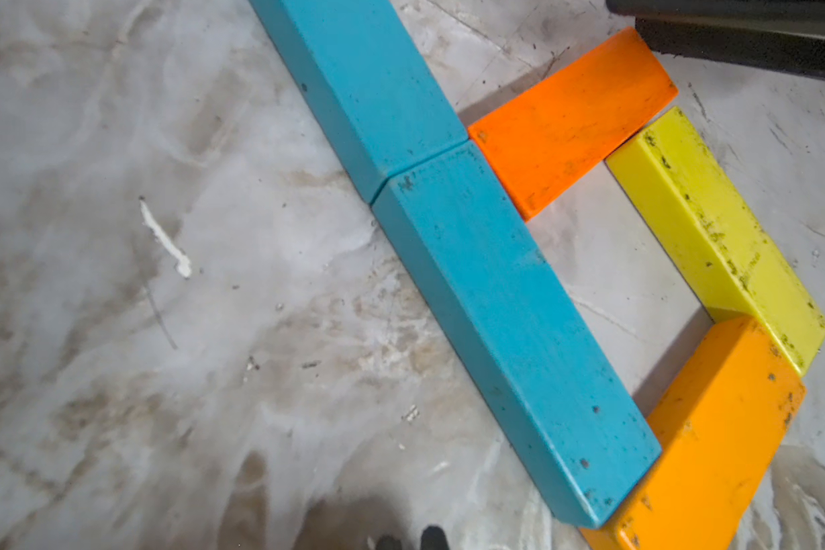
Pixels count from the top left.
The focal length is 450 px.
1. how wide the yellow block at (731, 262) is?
2.9 centimeters.
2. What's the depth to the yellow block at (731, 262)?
14.1 centimeters.
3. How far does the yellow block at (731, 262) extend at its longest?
8.7 centimeters.
